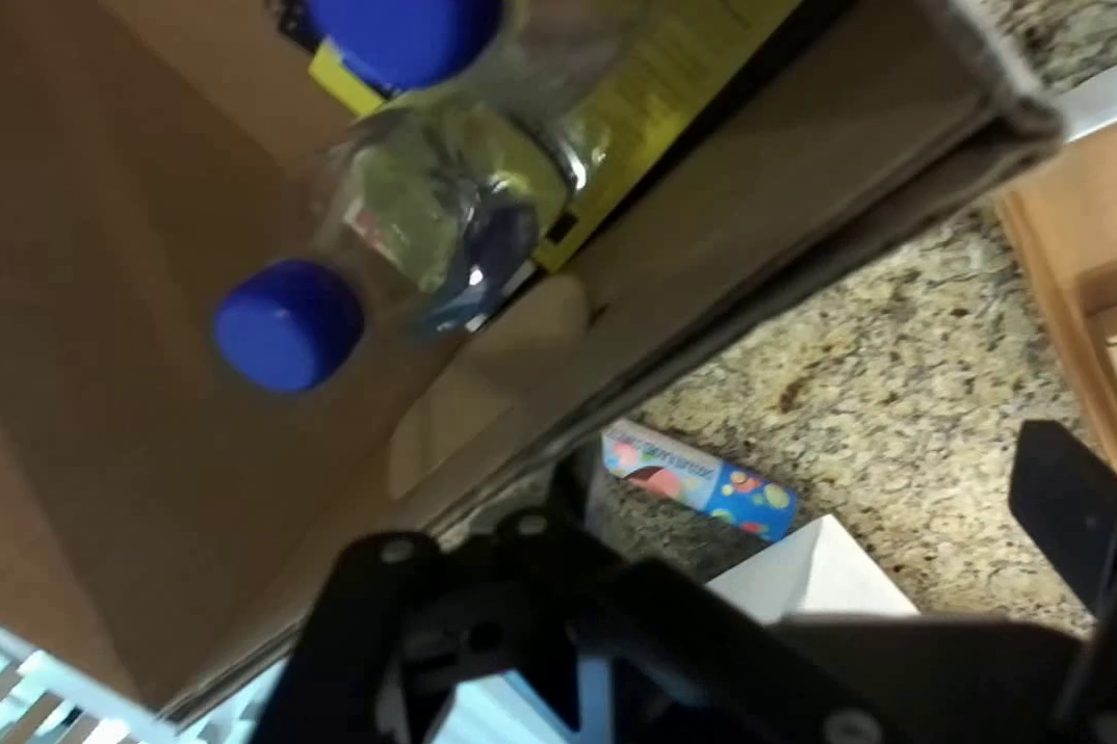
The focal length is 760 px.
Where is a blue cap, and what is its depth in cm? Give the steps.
Pixel: (291, 313)
Edge pixels: (242, 372), (338, 276)
Size in pixels = sqrt((338 - 242)**2 + (372 - 276)**2) = 136 px
Actual size ~ 3.3 cm
Distance = focal length * actual size / size in pixels = 760 * 3.3 / 136 = 18.4 cm
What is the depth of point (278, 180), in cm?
39.8
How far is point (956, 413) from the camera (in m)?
0.43
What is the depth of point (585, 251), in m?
0.34
